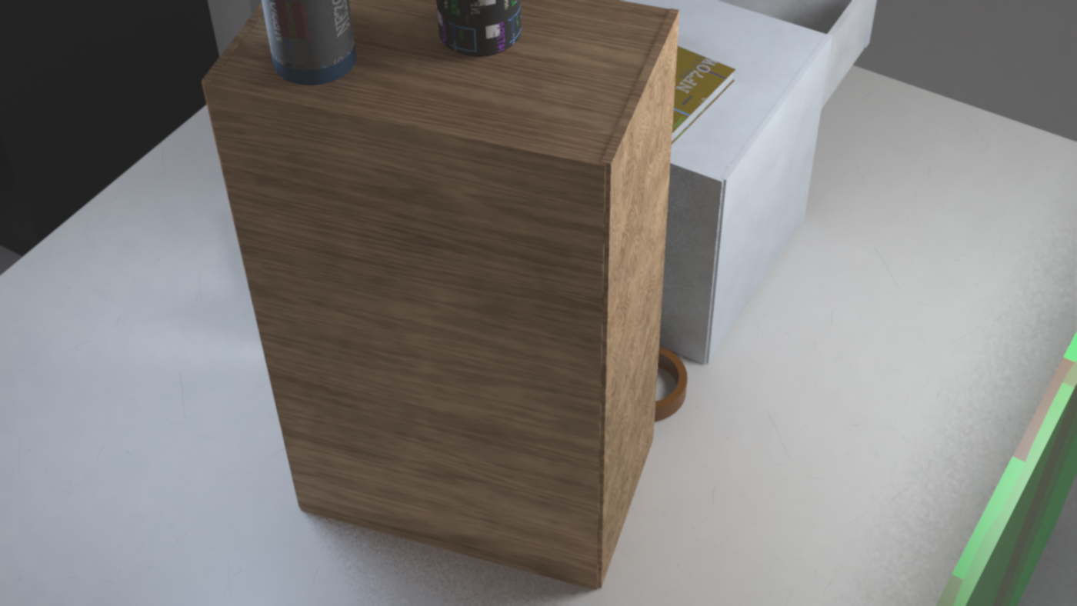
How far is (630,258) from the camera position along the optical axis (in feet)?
4.104

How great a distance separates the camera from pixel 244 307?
5.824 ft

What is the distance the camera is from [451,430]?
4.539ft

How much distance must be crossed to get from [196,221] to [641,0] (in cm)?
62.1

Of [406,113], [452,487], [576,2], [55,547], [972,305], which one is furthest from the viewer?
[972,305]

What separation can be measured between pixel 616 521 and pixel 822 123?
0.731 meters

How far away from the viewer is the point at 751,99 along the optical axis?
1584mm

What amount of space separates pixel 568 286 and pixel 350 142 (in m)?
0.205

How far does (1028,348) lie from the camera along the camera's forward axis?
170.9 centimetres

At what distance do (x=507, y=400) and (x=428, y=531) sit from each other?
259mm

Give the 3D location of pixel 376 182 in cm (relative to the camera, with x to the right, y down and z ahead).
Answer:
(-12.7, -9.5, 117.9)

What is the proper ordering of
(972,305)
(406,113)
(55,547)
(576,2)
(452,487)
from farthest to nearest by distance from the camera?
1. (972,305)
2. (55,547)
3. (452,487)
4. (576,2)
5. (406,113)

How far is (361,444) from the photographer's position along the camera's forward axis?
4.747 feet

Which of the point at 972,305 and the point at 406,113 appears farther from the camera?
the point at 972,305

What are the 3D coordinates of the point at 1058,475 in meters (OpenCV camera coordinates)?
(0.621, 0.206, 1.790)

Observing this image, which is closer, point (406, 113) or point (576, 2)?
point (406, 113)

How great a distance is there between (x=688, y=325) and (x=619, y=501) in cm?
26.2

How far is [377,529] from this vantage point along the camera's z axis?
61.03 inches

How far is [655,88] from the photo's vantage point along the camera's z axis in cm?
119.0

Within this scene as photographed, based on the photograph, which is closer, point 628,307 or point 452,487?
point 628,307

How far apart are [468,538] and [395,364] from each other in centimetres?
25.4

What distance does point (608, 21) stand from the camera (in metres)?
1.210

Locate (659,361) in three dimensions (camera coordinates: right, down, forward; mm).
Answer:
(137, 66, 1690)
